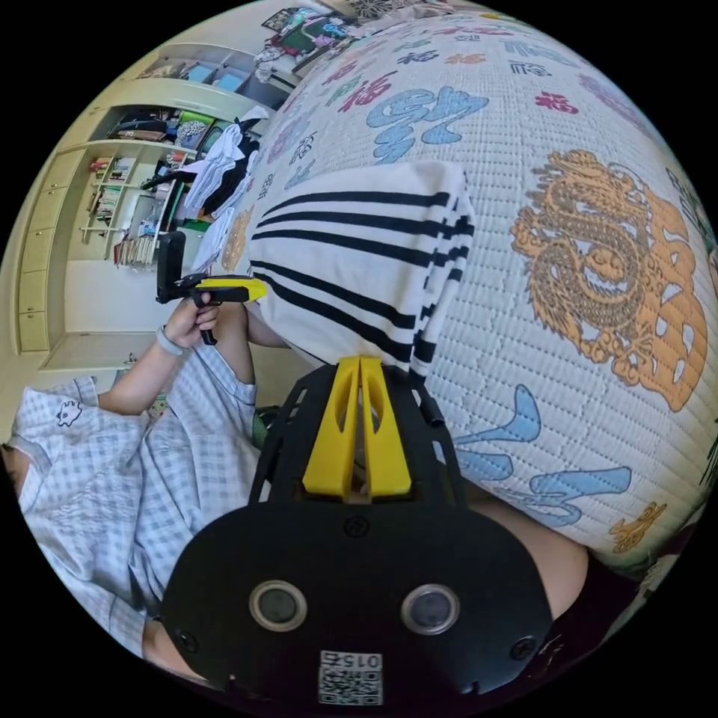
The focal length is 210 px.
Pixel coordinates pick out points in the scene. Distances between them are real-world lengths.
Report the point-to-point distance between the point at (449, 241) and the point at (215, 241). Tell me briefly.
Answer: About 715 mm apart.
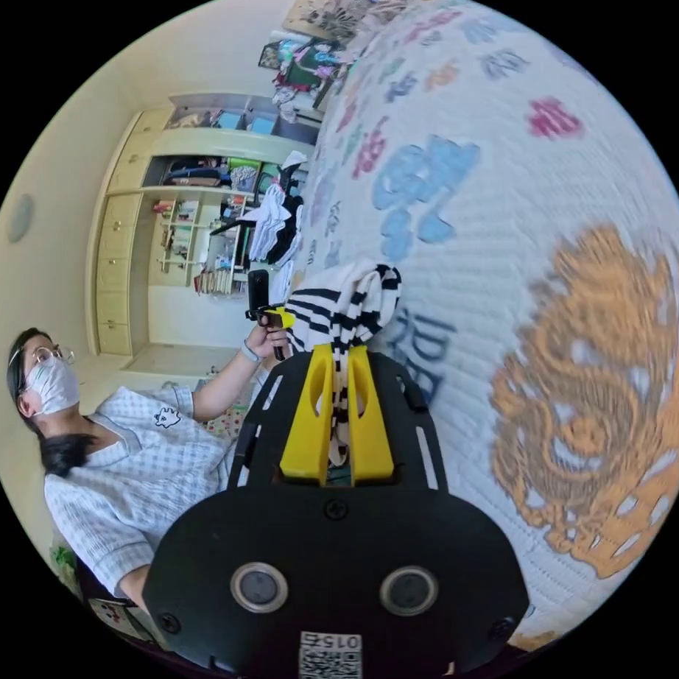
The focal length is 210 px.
Report the point-to-point distance between the point at (416, 287) and the point at (281, 532). Tell me briefly.
Answer: About 180 mm apart.
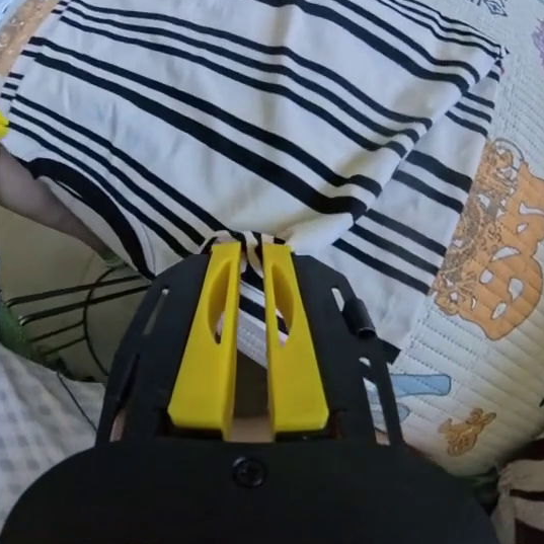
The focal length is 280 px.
Report the point-to-point distance between the point at (286, 200) and the point at (400, 192). Tell me briefly.
Answer: About 85 mm apart.
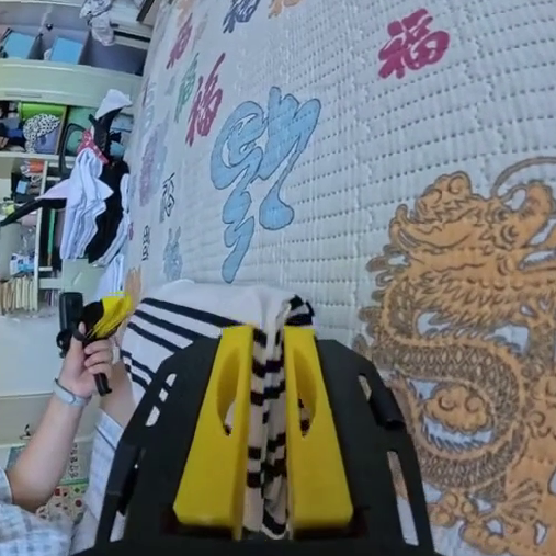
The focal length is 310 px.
Report the point-to-point distance between the point at (374, 168) and the point at (49, 288). Tell me briefly.
Answer: About 2622 mm apart.
